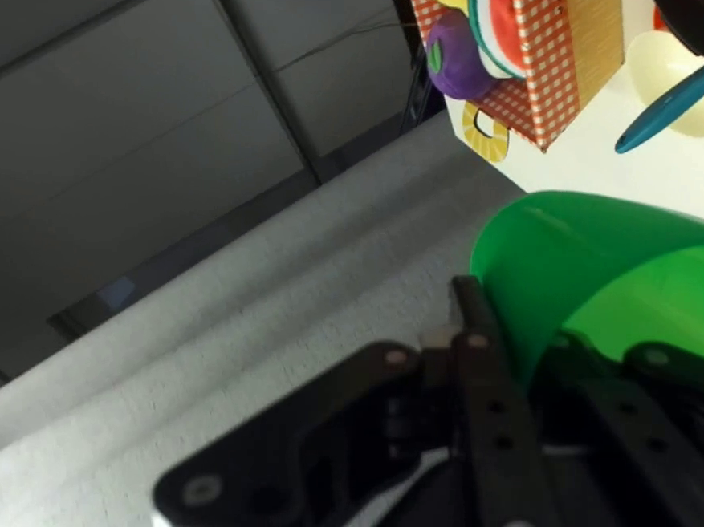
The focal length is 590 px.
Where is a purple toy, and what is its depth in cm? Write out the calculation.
Location: (461, 66)
Edge pixels: (434, 23), (477, 102)
Span in pixels = √((477 − 434)² + (102 − 23)²) = 90 px
Real span ≈ 8.0 cm
Distance = focal length × real span / span in pixels = 590 × 8.0 / 90 = 52.4 cm
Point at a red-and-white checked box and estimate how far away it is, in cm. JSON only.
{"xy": [554, 82], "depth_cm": 44.0}
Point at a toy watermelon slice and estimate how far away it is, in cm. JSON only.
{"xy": [500, 14], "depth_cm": 41.5}
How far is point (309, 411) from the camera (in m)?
0.103
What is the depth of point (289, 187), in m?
3.209
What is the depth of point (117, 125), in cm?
258.8
